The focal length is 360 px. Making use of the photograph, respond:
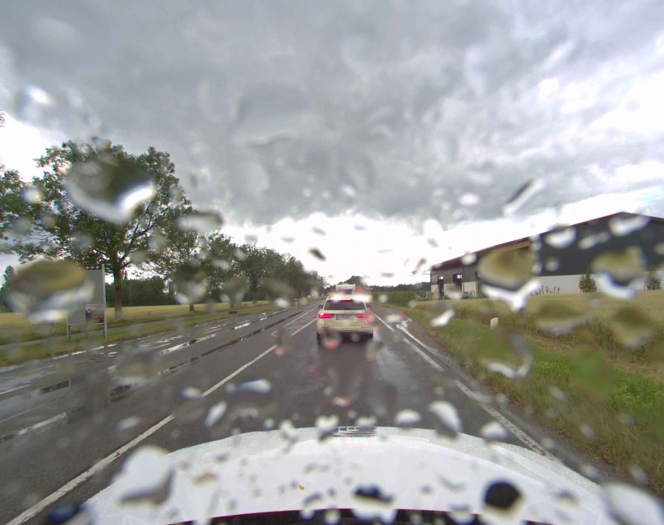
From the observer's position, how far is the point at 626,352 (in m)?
8.56

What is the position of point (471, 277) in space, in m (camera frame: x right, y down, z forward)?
(27.10, 3.03, 68.46)

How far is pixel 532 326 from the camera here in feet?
43.8

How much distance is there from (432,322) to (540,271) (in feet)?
120

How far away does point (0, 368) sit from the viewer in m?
10.7

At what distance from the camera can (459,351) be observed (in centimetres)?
784

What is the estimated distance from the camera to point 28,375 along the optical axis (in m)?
8.35

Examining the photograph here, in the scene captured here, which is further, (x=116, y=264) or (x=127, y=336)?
(x=116, y=264)

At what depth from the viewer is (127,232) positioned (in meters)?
25.3

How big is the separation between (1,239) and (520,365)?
789 inches

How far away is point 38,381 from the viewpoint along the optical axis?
7574mm

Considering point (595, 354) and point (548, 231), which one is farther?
point (548, 231)

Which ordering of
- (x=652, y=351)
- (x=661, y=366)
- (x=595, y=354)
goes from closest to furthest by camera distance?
1. (x=661, y=366)
2. (x=652, y=351)
3. (x=595, y=354)

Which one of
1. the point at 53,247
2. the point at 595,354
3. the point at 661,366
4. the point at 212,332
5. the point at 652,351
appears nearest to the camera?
the point at 661,366

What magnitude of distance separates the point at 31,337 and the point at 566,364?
23.5 metres

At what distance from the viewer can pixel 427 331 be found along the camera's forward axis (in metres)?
13.1

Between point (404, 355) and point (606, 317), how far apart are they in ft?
20.5

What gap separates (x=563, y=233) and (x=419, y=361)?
4683 centimetres

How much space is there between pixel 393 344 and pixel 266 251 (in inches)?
2375

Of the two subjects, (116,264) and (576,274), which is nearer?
(116,264)

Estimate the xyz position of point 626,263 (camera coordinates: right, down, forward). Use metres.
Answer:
(37.56, 0.13, 44.49)

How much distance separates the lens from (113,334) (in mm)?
18708

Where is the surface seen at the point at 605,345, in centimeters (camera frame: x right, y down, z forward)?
(737, 220, 922)
